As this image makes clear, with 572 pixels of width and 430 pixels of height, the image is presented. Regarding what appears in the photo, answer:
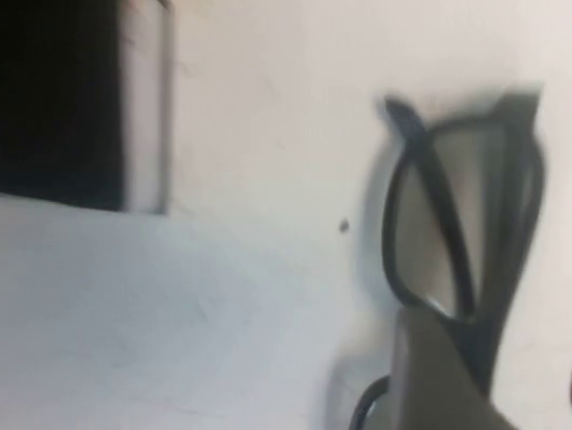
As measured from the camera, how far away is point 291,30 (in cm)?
20.2

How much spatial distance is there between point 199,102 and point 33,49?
0.053 metres

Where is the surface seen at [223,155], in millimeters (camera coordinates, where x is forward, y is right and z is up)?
(212, -20, 20)

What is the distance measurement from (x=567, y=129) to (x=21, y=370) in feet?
0.655

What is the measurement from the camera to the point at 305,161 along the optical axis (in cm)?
21.0

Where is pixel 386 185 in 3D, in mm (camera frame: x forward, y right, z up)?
(208, 32, 9)

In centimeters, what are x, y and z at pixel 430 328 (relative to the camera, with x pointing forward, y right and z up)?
(10.5, 2.3, -1.8)

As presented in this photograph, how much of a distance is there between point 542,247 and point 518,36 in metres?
0.064

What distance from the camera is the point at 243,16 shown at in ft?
0.664

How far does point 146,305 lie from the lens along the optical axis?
224mm

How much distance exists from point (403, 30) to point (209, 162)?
7.2 centimetres

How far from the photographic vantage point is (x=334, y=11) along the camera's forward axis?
0.653 feet

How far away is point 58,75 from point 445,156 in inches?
4.53

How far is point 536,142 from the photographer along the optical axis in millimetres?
200

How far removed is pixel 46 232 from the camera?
0.736 feet

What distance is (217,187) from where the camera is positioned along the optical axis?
8.45 inches

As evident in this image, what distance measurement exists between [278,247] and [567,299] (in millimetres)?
92

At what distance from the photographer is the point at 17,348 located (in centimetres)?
23.1
